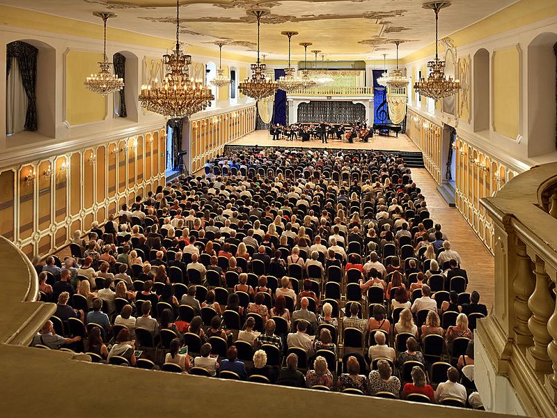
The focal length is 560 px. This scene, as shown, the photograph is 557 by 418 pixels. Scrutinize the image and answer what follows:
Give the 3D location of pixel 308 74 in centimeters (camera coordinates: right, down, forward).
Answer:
(147, -667, 2802)

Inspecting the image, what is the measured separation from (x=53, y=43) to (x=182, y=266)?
25.6ft

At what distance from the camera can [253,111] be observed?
42.8 meters

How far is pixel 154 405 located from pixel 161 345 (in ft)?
23.6

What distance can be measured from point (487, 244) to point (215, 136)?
1932cm

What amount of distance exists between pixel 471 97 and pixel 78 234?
505 inches

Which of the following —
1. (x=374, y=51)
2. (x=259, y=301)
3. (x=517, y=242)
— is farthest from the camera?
(x=374, y=51)

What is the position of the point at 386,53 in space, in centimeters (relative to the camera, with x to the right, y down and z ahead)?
(624, -896, 3241)

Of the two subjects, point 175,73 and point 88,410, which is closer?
point 88,410

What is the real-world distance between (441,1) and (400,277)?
6277 millimetres

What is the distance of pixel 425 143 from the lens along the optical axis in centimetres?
3056

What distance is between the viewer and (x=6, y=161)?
1318cm

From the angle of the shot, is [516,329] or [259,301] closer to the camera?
[516,329]

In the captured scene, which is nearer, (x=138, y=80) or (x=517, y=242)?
(x=517, y=242)

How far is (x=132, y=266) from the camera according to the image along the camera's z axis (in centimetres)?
1106

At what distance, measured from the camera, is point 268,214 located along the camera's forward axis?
15781 mm

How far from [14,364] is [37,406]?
0.21 metres

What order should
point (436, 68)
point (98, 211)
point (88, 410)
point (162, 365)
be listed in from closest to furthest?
1. point (88, 410)
2. point (162, 365)
3. point (436, 68)
4. point (98, 211)

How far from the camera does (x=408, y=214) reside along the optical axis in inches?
631

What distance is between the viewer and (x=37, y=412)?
119 centimetres

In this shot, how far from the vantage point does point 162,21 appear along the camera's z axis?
639 inches

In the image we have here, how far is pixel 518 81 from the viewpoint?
13.5 m

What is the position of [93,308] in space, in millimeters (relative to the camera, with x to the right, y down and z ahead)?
(-2860, 1546, 8703)
